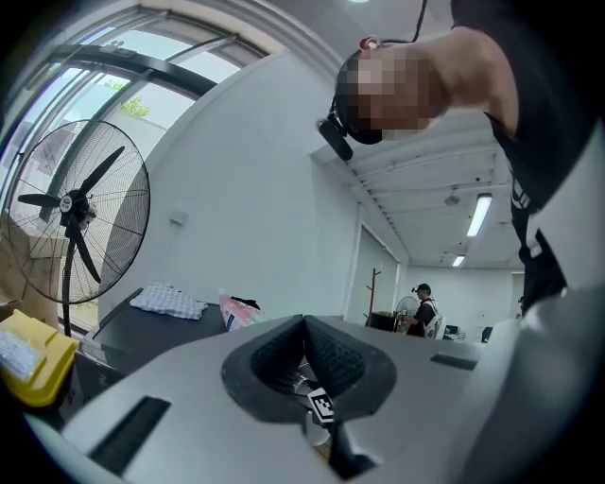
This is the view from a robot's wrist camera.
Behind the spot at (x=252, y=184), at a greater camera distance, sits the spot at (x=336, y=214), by 0.7 metres.
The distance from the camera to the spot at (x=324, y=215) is 1.7 metres.
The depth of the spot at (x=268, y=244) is 1.2 metres.
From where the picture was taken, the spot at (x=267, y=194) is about 1.2 metres away.
